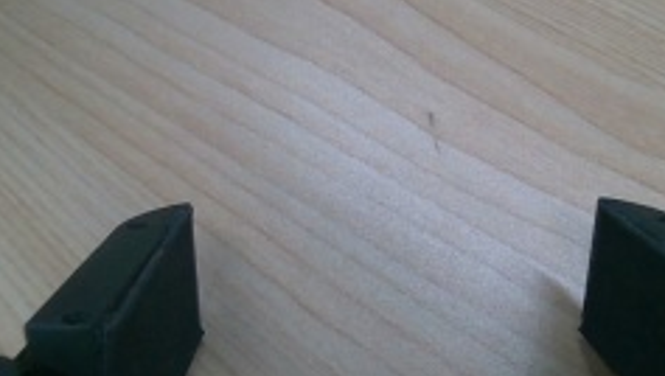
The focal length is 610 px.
depth from camera for pixel (43, 270)
I need it in millimetres. Return JSON.
Answer:
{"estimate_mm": 113}
What is the true 3D distance from pixel (635, 155) to pixel (119, 217) (millimetres)? Return JSON.
Answer:
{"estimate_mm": 103}
Which one's further back, pixel (57, 88) or pixel (582, 267)? Return JSON.
Answer:
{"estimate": "pixel (57, 88)"}
From this vantage point, how far off is pixel (349, 206) (millimetres)? Return JSON.
Answer:
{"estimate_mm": 118}
Estimate depth: pixel (119, 217). I need it in millimetres. Return JSON.
Answer:
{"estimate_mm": 118}
For this image, determine the depth of pixel (413, 242). I need it in millimetres. Return JSON.
Answer:
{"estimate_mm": 114}
How far is pixel (635, 155) from me, looking through this camera (millimetres)? Return JSON.
Answer:
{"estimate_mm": 122}
